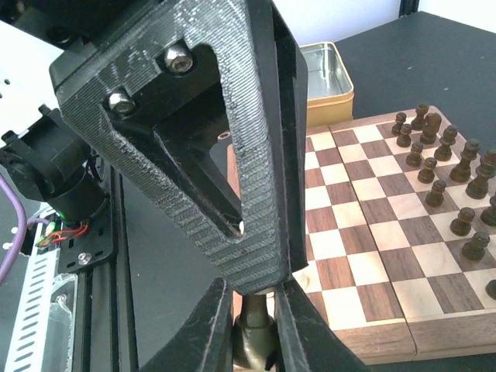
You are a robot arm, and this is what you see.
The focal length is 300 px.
Estimate how much forward motion is left before the fingertips come level with the pawn at pixel (460,226). Measure in meters. No need to be exact. Tell me briefly.
=> Close to 0.16 m.
Looking at this frame, how far are the fingertips from the board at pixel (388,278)? Measure in meters. No need to be exact. Answer in a sentence.
=> I'd put it at 0.21 m.
right of the claw: the pawn at pixel (460,226)? Yes or no?
=> Yes.
